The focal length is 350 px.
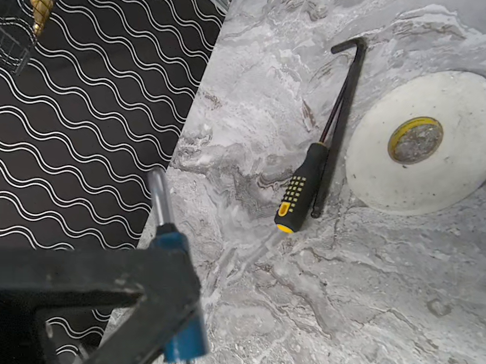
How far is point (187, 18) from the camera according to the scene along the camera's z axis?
29.53 inches

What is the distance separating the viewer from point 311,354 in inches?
12.37

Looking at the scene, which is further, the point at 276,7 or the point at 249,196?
the point at 276,7

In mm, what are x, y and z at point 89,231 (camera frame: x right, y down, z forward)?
(-286, 85, 609)

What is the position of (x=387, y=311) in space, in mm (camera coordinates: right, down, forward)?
(109, 96, 291)

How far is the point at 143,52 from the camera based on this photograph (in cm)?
68.2

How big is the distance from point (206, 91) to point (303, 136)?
10.96 inches

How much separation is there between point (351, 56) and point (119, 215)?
45.6cm

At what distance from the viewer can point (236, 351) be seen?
0.366 m

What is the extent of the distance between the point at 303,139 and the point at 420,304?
0.211m

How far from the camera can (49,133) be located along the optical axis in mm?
563

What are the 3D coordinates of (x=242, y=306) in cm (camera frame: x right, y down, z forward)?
(-0.3, 13.1, 38.8)

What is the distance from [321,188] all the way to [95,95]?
17.59 inches

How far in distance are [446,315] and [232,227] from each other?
24.4cm

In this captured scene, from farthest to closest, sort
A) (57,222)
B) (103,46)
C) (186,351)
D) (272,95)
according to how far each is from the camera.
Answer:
(103,46)
(57,222)
(272,95)
(186,351)

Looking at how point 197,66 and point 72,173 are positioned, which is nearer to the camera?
point 72,173

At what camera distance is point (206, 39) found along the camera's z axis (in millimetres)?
780

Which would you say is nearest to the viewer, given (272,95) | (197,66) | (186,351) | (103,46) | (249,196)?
(186,351)

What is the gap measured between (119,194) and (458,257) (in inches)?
21.18

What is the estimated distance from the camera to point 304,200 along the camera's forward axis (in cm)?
37.0

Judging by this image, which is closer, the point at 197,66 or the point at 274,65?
the point at 274,65

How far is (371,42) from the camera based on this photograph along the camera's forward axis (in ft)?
1.403

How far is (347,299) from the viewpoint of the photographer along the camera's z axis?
12.46 inches
